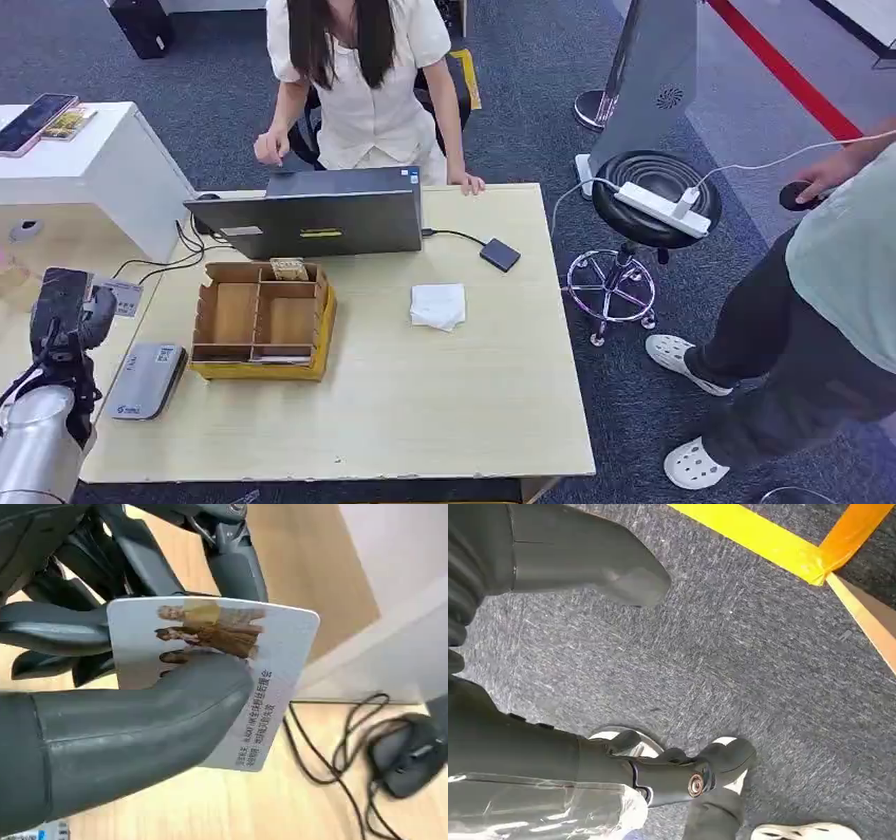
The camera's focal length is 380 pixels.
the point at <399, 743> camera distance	410 millimetres.
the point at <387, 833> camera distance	384 millimetres.
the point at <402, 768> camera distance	399 millimetres.
